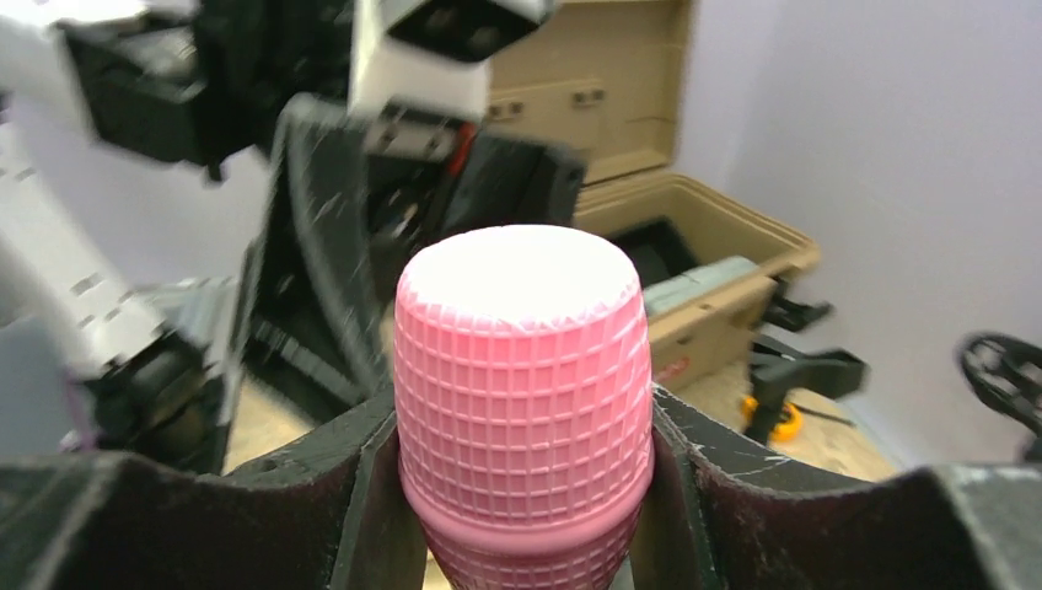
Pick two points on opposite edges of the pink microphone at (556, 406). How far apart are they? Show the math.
Physical size ≈ 4.3 cm
Edge pixels: (397, 410), (652, 405)
Size in the image = √((652 − 397)² + (410 − 405)²) = 255 px
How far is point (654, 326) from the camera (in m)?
0.489
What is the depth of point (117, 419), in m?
0.446
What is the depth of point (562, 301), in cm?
7.8
